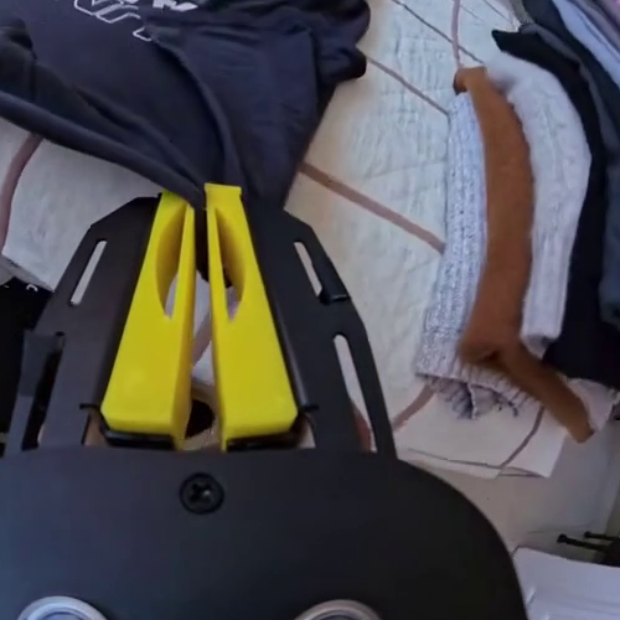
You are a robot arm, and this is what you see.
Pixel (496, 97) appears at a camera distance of 11.3 in.
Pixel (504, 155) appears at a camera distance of 10.1 in.
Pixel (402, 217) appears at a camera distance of 11.4 in.
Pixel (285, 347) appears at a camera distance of 3.0 in.
